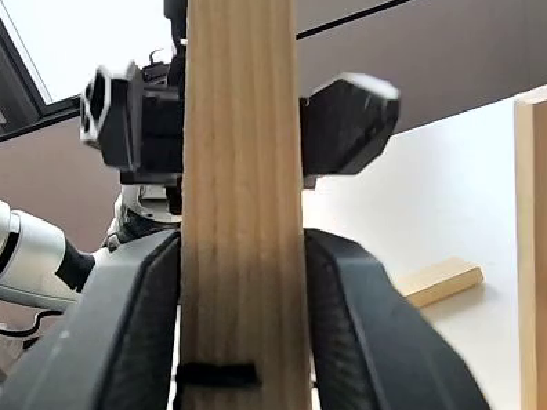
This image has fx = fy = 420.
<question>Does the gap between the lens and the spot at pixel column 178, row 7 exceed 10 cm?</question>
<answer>yep</answer>
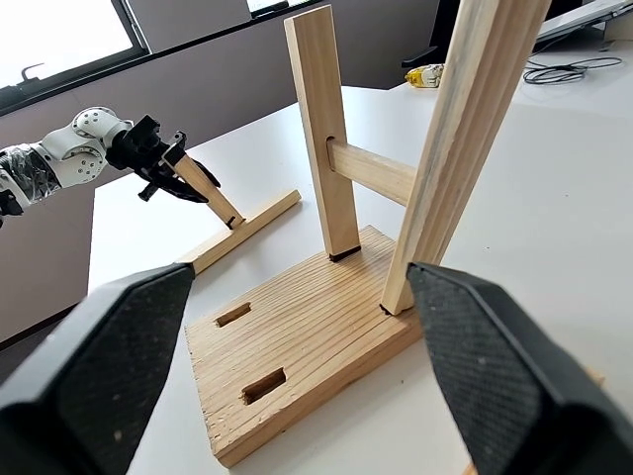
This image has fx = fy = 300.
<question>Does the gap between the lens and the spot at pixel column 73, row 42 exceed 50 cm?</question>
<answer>yep</answer>
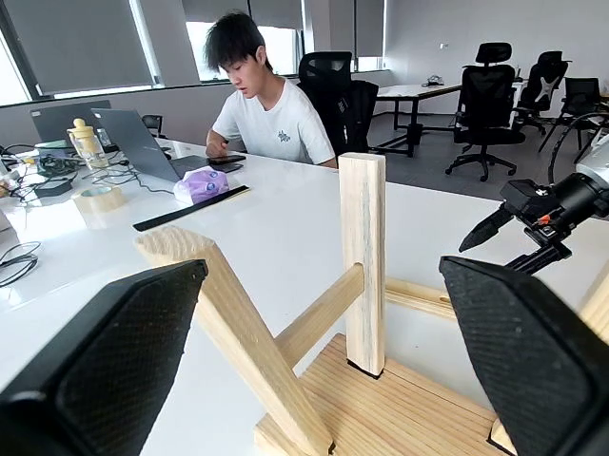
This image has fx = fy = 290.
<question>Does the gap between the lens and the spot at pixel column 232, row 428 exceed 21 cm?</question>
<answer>yep</answer>
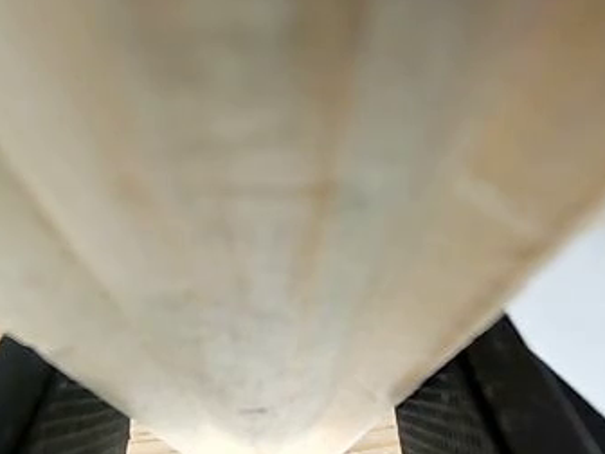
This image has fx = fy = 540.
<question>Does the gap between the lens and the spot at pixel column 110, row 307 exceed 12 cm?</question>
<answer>nope</answer>
